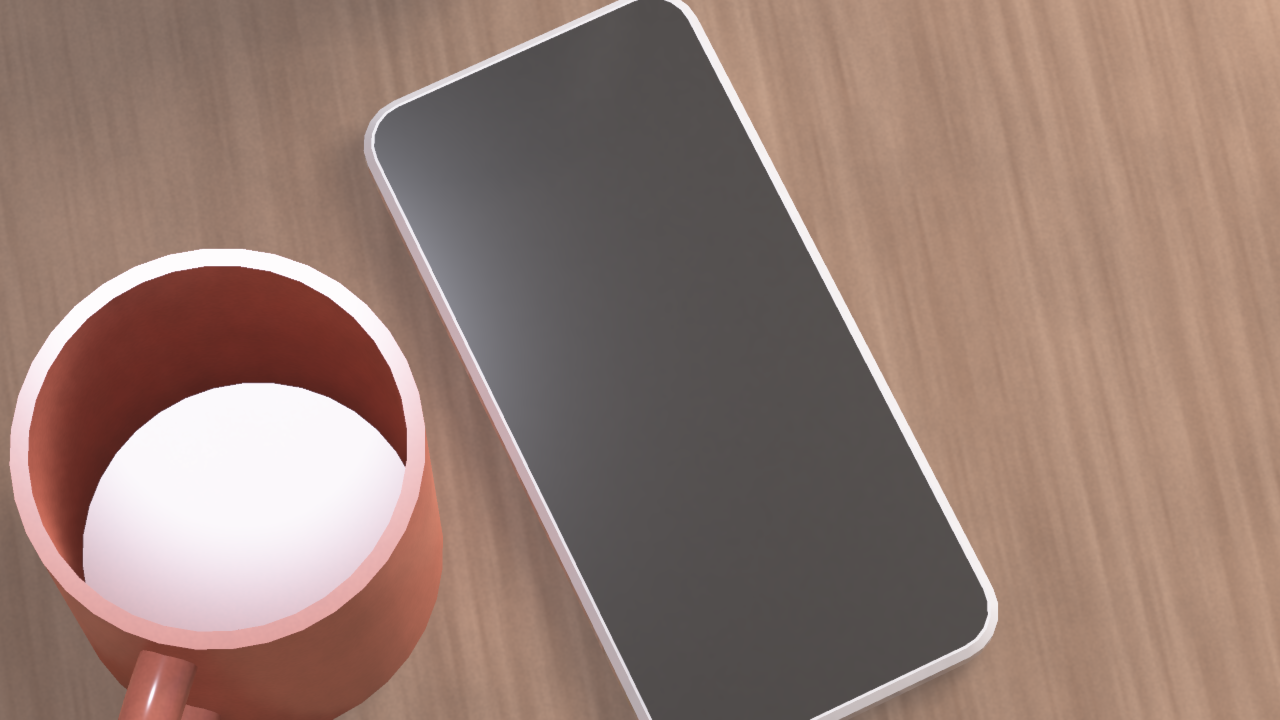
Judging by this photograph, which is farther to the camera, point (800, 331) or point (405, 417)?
point (800, 331)

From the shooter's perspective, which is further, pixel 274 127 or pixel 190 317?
pixel 274 127

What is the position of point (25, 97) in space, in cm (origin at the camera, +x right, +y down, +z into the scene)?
(-11.7, -5.0, 75.3)

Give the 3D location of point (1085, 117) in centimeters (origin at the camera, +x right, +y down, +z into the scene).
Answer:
(8.5, -4.6, 75.4)

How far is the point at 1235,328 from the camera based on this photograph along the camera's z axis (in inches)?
29.22

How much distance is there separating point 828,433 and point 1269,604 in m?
0.087

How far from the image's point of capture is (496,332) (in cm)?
73.2

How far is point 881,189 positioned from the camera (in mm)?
749

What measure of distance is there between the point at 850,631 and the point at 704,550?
3.0 centimetres

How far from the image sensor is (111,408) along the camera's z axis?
27.85 inches

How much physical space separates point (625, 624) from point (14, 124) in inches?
5.99

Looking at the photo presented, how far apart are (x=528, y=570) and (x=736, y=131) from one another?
9.2 cm

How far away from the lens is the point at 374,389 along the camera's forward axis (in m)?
0.698

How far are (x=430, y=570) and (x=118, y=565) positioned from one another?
0.202 feet

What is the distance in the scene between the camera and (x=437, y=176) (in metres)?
0.740

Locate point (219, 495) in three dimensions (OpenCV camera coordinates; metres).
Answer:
(-0.077, 0.025, 0.727)

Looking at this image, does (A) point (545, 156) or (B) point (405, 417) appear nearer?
(B) point (405, 417)

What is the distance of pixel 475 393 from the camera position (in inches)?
29.02

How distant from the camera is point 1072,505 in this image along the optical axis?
73.2 centimetres

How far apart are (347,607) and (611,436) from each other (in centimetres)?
9.0

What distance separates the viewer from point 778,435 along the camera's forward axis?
2.385 feet
